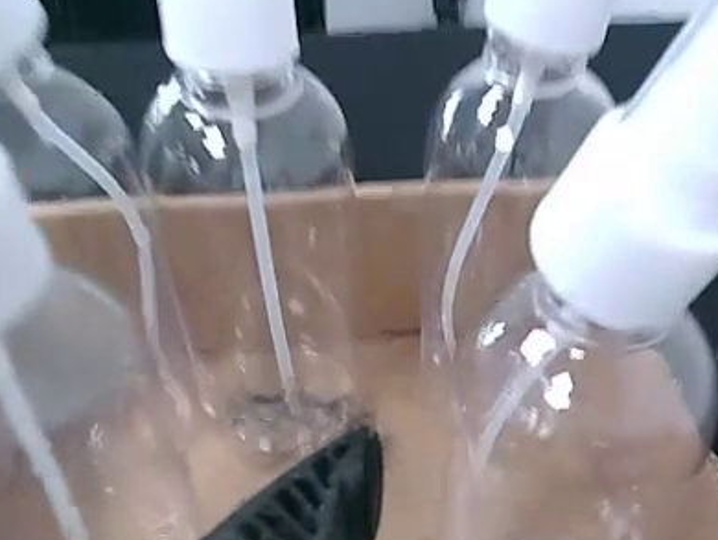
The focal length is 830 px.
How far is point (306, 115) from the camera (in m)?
0.166
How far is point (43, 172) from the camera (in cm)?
15.3
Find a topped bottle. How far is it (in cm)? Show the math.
Pixel: (245, 140)
Edge pixels: (159, 197), (346, 140)
Size in pixels = √((346 - 159)² + (197 - 140)²) = 195 px
Real size ≈ 3.9 cm
Distance = focal length × real size / size in pixels = 830 × 3.9 / 195 = 16.6 cm
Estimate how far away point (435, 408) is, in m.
0.231
